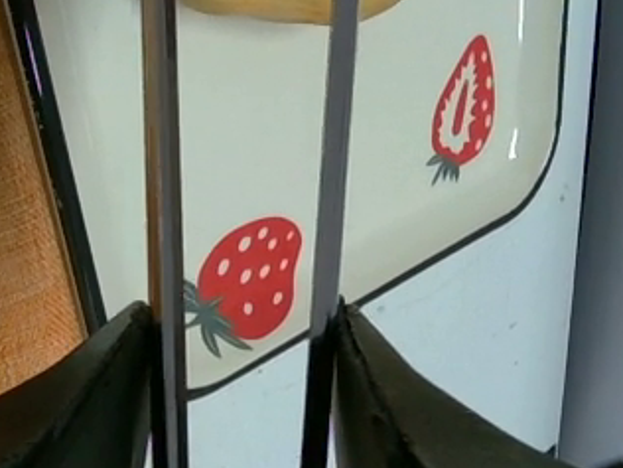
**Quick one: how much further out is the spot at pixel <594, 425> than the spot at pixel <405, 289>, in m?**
approximately 0.171 m

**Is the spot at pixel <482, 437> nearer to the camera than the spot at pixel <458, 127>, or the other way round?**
the spot at pixel <482, 437>

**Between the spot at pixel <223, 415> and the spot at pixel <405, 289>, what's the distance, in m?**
approximately 0.115 m

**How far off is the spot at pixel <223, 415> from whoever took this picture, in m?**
approximately 0.319 m

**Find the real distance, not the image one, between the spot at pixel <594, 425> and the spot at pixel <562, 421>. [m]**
approximately 0.026 m

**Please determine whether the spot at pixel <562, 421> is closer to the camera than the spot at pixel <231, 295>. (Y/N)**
N

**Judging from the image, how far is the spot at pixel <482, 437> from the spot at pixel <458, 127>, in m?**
approximately 0.291 m

